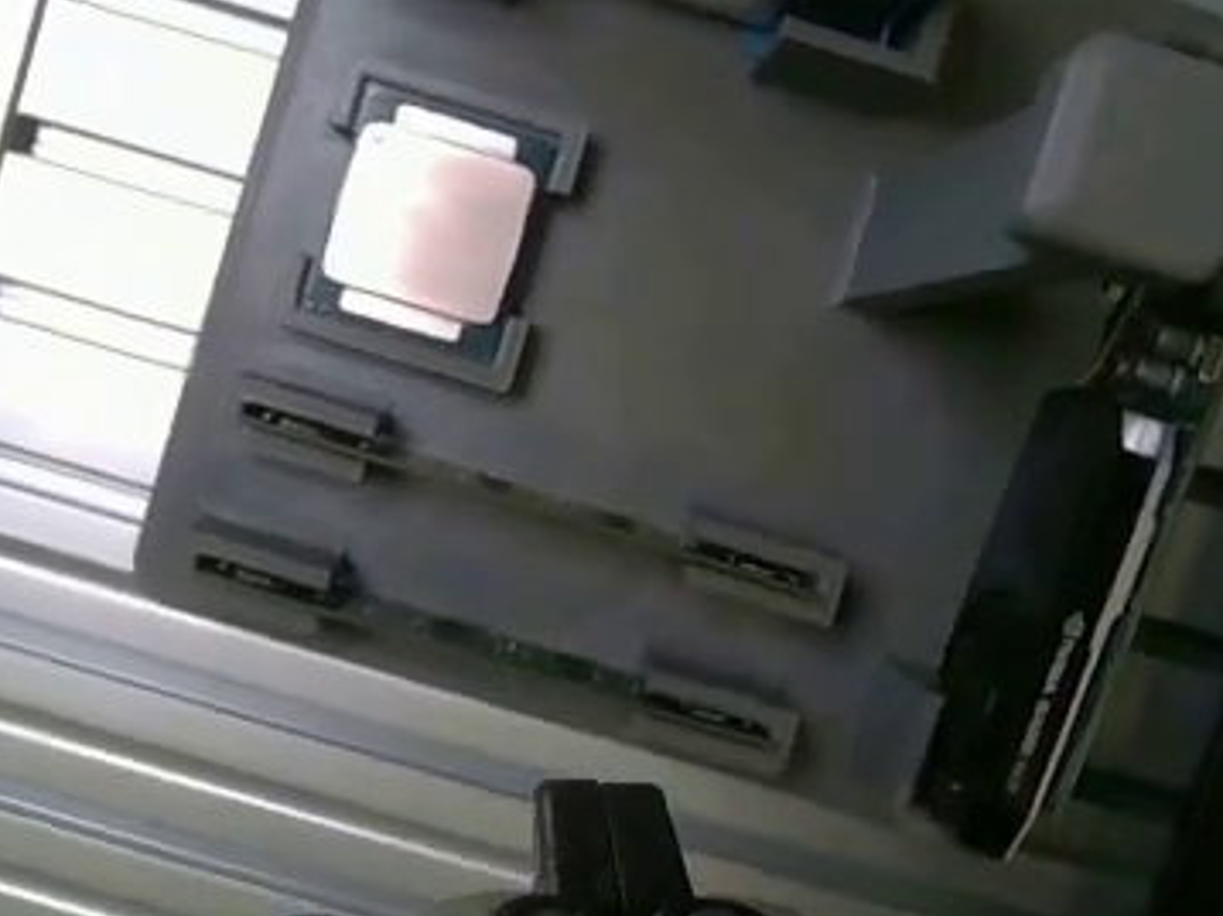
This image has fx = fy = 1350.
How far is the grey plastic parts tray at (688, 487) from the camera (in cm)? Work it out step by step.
True size ≈ 16.7 cm
Edges: (549, 716), (750, 52)
Apparent size = sqrt((750 - 549)^2 + (716 - 52)^2) = 694 px
Depth = focal length * true size / apparent size = 1350 * 16.7 / 694 = 32.5 cm
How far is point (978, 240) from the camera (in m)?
0.225
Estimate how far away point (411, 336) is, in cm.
31.1
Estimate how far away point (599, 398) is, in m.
0.321
